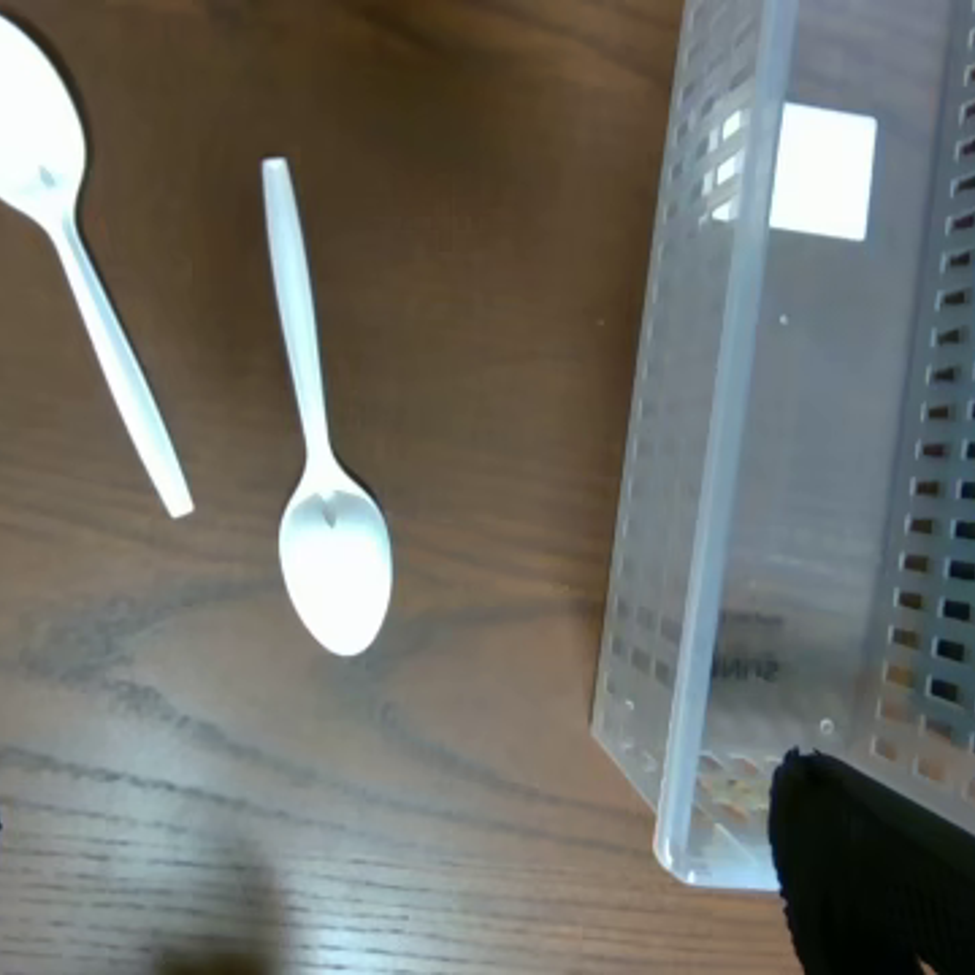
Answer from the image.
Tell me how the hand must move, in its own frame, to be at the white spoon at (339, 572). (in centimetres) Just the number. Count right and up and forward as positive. [-1.1, -8.6, 18.7]
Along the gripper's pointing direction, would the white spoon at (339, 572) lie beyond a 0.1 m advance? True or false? True
